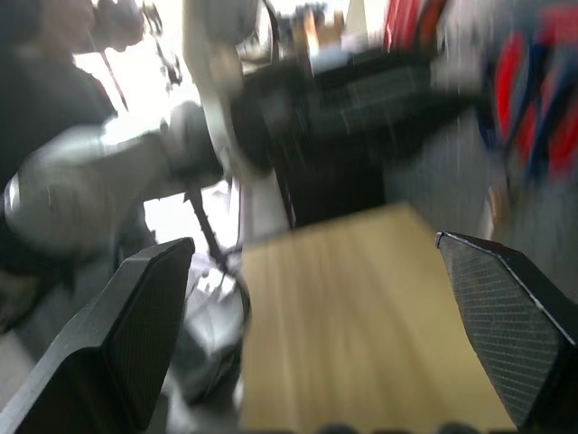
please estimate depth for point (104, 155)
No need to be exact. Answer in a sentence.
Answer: The camera is 191 millimetres from point (104, 155).
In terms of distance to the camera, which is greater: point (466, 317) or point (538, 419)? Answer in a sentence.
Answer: That's point (466, 317).
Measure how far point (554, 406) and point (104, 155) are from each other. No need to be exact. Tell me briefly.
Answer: ~206 millimetres
